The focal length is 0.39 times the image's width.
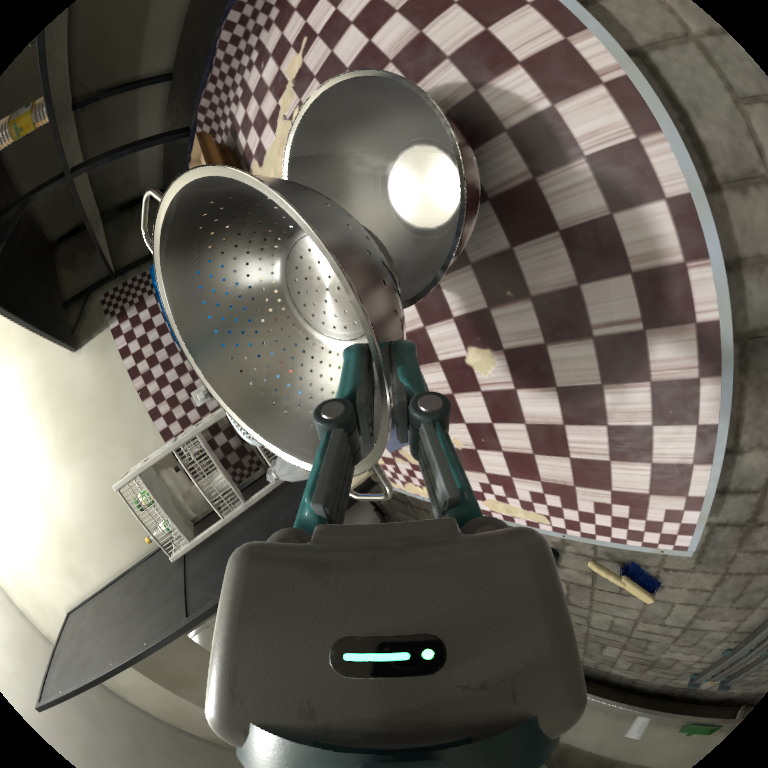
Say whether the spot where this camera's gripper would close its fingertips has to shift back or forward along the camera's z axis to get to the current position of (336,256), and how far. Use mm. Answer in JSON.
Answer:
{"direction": "back", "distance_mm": 27}

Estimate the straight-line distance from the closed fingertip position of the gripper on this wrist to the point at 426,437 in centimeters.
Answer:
5.1

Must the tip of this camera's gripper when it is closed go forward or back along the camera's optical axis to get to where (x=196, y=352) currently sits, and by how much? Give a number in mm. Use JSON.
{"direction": "forward", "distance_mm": 118}

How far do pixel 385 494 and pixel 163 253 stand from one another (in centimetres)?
25.6

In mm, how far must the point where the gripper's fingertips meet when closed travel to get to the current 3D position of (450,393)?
363

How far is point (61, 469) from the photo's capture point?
81.2cm

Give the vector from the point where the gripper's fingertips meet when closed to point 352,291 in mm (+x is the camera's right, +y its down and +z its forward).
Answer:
(-10, -32, -33)

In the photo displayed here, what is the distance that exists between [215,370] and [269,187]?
0.227 m

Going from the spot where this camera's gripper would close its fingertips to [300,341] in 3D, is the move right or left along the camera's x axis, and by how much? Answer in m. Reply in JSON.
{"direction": "left", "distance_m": 0.085}

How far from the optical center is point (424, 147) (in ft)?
0.904

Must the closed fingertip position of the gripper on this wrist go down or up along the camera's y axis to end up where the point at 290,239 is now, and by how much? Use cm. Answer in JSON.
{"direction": "up", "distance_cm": 12.7}

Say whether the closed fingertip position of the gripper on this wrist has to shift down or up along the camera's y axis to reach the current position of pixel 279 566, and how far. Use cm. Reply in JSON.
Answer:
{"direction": "down", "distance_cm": 3.7}

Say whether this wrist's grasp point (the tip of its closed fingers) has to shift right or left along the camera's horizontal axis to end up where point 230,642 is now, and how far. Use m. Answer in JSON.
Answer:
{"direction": "left", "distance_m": 0.027}

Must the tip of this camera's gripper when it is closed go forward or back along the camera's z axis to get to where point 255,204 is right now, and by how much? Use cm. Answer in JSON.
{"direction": "forward", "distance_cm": 4.7}

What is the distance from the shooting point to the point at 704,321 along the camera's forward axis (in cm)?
15.7

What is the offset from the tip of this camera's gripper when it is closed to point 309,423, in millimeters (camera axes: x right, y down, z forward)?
(-69, 39, 136)

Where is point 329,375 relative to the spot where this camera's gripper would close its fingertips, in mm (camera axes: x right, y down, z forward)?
(-52, -6, 149)

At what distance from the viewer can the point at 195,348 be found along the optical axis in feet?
0.829

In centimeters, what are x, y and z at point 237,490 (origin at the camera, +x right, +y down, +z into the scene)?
(-65.3, 47.5, 115.4)

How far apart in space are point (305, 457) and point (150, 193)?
9.81 inches
